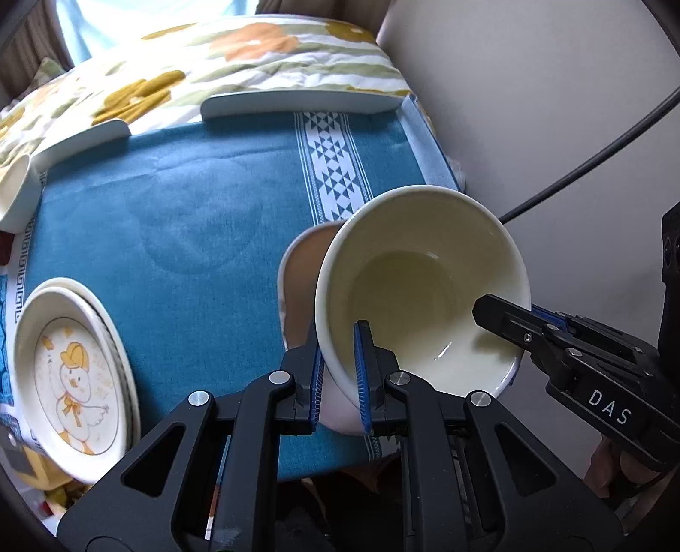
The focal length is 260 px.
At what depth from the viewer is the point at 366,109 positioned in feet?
0.981

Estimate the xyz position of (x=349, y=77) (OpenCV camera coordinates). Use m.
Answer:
(0.025, -0.553, 0.587)

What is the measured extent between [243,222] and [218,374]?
0.137 m

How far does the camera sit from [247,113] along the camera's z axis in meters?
0.262

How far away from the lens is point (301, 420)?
6.6 centimetres

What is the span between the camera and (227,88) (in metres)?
0.473

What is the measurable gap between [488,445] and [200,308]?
0.709 ft

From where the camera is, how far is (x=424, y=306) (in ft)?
0.513

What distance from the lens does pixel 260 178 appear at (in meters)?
0.247

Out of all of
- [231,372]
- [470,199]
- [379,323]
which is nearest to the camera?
[470,199]

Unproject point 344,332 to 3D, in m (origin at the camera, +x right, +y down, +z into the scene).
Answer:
(0.002, 0.029, 0.131)

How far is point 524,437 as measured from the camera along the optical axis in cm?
4.7

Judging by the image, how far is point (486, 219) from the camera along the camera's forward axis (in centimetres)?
12.2

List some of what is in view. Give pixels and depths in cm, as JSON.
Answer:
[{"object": "blue tablecloth", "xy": [190, 200], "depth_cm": 22.3}, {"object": "beige dish", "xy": [299, 290], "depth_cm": 16.1}]

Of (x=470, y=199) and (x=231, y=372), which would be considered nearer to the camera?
(x=470, y=199)

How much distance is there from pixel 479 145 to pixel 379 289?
0.670 meters

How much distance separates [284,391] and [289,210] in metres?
0.199
